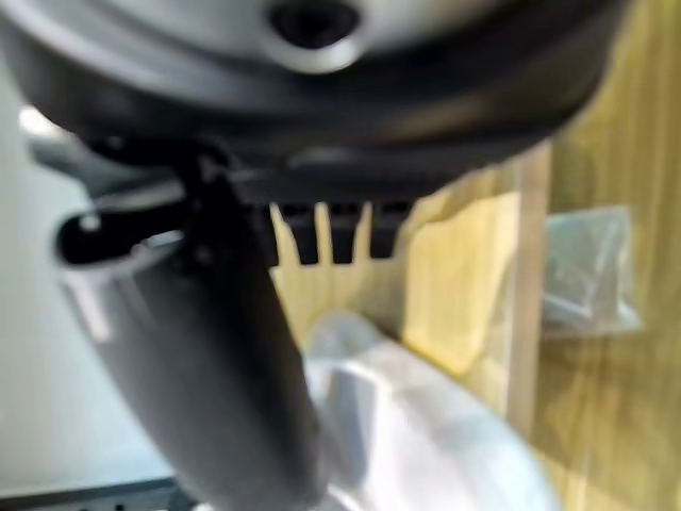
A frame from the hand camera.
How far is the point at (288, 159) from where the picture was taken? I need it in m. 0.060
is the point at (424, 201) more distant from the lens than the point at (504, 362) Yep.
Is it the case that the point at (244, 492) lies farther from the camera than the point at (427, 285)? Nope.
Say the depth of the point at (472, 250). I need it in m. 0.133
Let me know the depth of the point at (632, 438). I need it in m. 0.220
